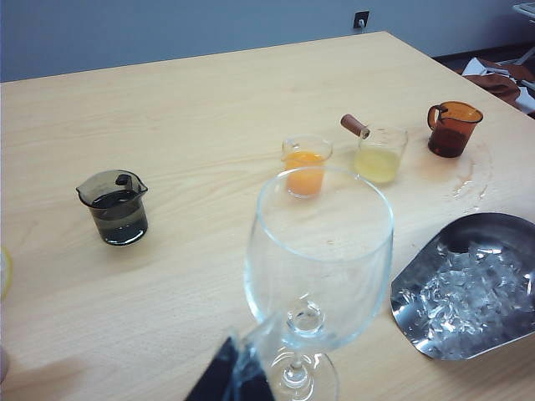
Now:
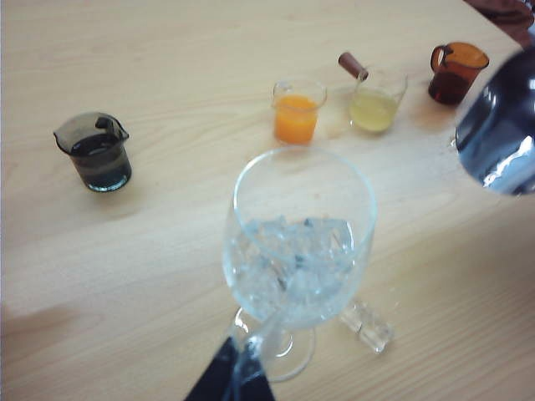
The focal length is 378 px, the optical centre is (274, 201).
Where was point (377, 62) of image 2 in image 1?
[377, 121]
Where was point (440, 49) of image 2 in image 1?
[436, 108]
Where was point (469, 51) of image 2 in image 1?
[463, 109]
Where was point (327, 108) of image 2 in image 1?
[333, 164]
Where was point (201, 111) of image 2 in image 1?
[214, 170]
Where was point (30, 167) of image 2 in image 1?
[50, 224]
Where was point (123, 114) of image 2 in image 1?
[141, 174]
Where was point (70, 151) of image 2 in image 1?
[91, 204]
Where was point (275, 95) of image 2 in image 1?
[284, 150]
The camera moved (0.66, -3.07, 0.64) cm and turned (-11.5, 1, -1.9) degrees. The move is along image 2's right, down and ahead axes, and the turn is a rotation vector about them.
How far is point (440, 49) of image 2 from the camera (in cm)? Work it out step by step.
Match in image 1: (436, 108)
Lens distortion: small
With the camera's turn undone = (436, 108) rotated by (11.5, -1, 1.9) degrees = (444, 29)
Disparity in y = 29 − 49 = -20 px
Pixels from centre = 29 − 201 = -172 px
Depth = (focal length × move down − pixels from centre × move ahead) / disparity = (378 × (-3.07) − (-172) × 0.64) / (-20) = (-1160.46 − (-110.08)) / (-20) = -1050.38 / (-20) = 52.5 cm
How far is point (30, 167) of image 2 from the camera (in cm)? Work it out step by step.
Match in image 1: (50, 224)
Lens distortion: small
With the camera's turn undone = (50, 224) rotated by (11.5, -1, 1.9) degrees = (39, 140)
Disparity in y = 140 − 167 = -27 px
Pixels from centre = 140 − 201 = -61 px
Depth = (focal length × move down − pixels from centre × move ahead) / disparity = (378 × (-3.07) − (-61) × 0.64) / (-27) = (-1160.46 − (-39.04)) / (-27) = -1121.42 / (-27) = 41.5 cm
